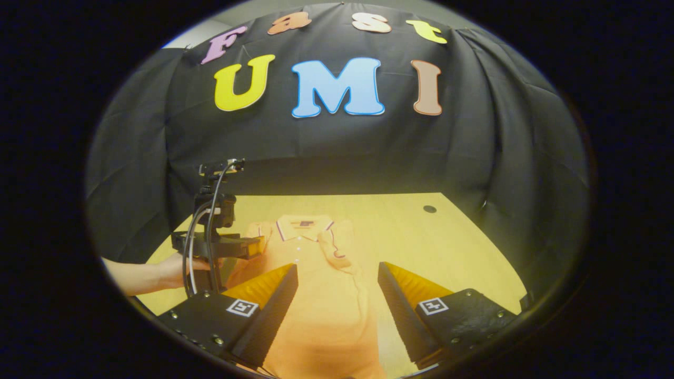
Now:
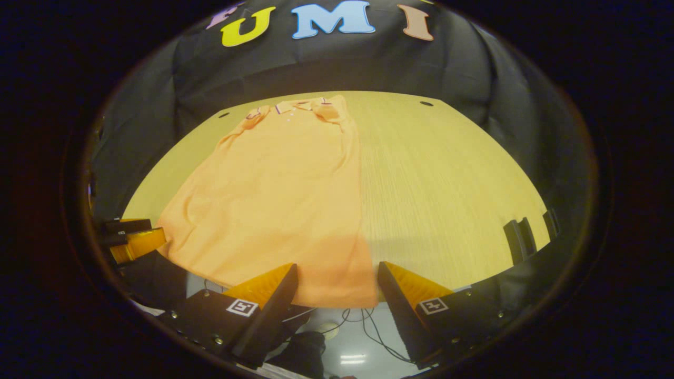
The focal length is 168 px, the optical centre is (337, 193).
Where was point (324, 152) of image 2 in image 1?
[343, 319]
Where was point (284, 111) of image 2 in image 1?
[288, 237]
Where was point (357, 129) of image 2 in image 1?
[370, 283]
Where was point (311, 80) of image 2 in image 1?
[311, 180]
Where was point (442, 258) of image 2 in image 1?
out of view
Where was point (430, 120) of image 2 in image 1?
[436, 244]
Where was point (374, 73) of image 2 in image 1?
[378, 173]
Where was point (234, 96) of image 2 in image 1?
[229, 182]
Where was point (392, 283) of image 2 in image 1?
on the gripper
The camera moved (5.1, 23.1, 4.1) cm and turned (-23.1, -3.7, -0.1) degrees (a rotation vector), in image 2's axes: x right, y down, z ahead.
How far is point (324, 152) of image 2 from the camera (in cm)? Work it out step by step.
In image 1: (343, 319)
Lens distortion: too large to triangulate
Estimated depth: about 27.2 cm
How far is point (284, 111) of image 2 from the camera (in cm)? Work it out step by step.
In image 1: (288, 237)
Lens distortion: too large to triangulate
Estimated depth: about 43.1 cm
